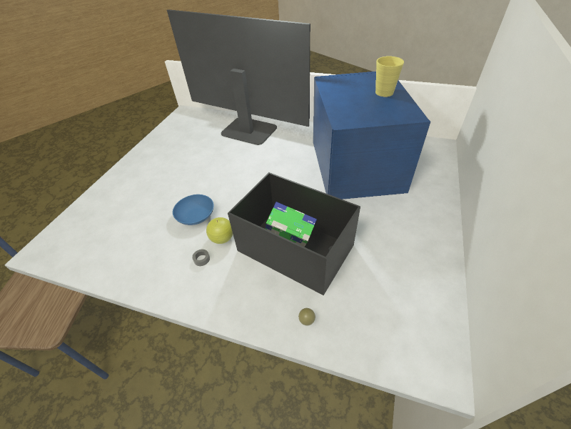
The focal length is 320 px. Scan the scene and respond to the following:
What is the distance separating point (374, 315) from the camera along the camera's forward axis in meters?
0.814

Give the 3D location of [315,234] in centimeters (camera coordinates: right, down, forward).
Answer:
(9.7, 6.5, 100.5)

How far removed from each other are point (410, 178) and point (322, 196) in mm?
366

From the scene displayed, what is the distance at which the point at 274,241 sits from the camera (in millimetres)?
815

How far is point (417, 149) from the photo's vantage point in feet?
3.230

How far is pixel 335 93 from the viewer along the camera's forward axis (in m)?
1.066

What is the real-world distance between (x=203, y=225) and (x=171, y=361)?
3.317 ft

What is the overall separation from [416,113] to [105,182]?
115.4 centimetres

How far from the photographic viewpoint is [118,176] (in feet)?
4.154

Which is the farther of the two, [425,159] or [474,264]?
[425,159]

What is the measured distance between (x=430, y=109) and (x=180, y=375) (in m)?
1.714

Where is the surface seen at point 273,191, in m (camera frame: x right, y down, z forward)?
(-0.040, -0.074, 1.012)

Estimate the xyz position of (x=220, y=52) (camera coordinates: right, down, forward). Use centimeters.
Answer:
(-25.5, -63.2, 123.3)

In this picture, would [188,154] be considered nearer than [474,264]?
No

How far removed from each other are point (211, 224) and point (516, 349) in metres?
0.778

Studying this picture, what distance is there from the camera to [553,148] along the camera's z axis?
564 mm

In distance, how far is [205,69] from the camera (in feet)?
4.335

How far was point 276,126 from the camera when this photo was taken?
4.760 feet

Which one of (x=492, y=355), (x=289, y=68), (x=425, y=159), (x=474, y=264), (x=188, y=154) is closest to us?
(x=492, y=355)

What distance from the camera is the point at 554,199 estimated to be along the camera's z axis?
20.77 inches

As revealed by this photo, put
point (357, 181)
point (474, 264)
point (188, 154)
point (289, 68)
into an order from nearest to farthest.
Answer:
point (474, 264)
point (357, 181)
point (289, 68)
point (188, 154)

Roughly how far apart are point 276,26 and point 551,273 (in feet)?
3.362
